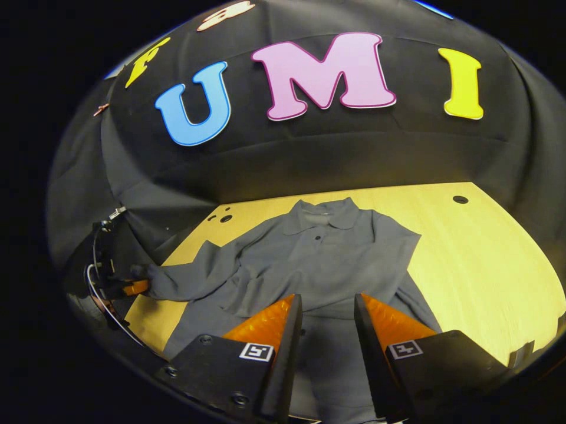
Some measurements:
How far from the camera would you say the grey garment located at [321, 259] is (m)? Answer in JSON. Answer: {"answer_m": 0.384}
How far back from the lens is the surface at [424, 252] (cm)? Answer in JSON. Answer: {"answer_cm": 29.3}
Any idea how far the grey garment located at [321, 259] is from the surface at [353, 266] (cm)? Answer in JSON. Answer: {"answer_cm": 8.4}
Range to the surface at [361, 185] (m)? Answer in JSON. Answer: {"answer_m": 0.608}
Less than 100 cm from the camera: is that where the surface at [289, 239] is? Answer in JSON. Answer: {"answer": true}
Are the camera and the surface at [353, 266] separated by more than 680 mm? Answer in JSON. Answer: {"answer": false}
